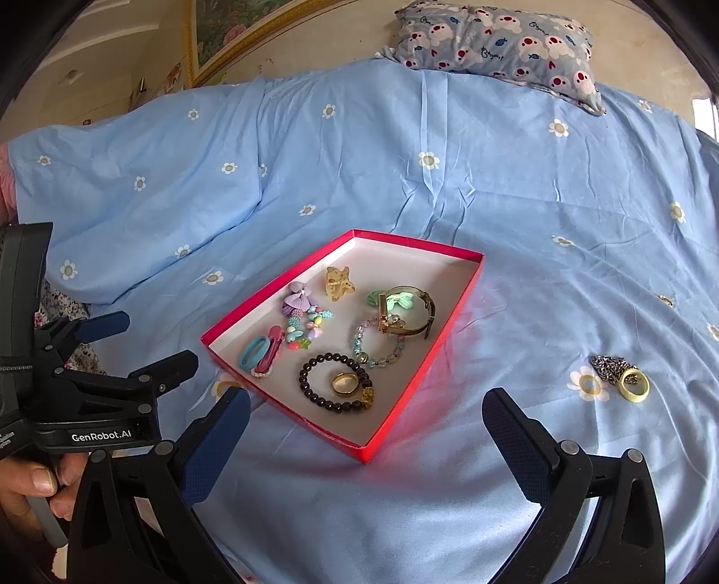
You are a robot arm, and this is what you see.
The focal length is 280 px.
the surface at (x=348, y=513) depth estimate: 13 centimeters
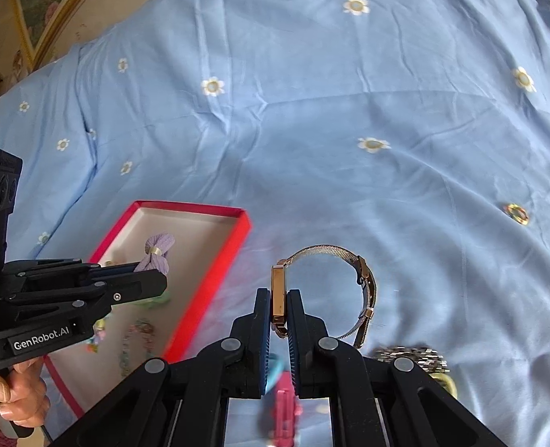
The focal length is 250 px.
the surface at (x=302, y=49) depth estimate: 38 centimeters
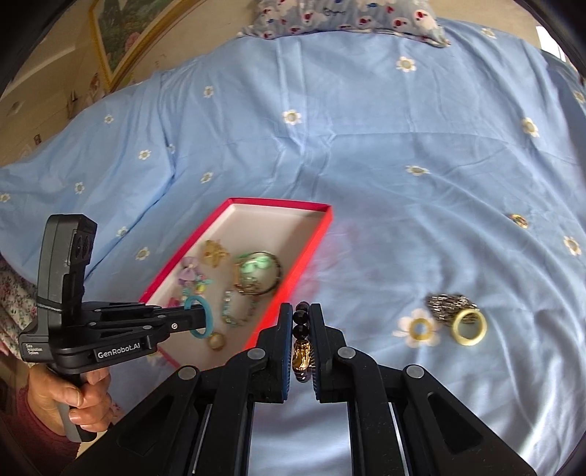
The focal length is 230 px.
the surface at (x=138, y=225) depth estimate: 61 centimeters
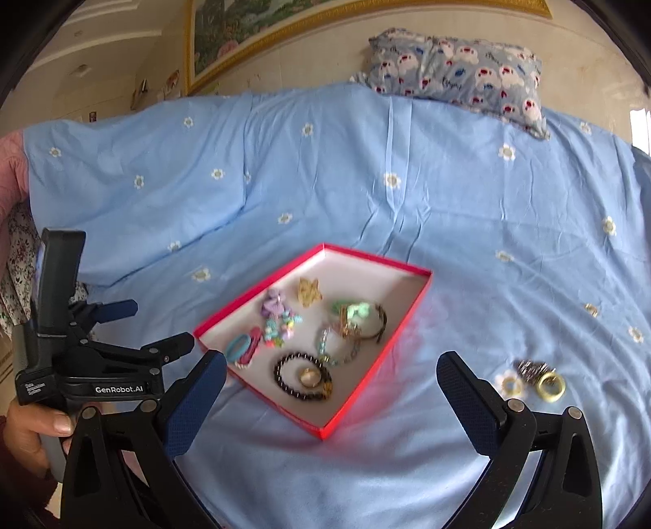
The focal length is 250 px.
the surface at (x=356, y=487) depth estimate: 13 centimeters
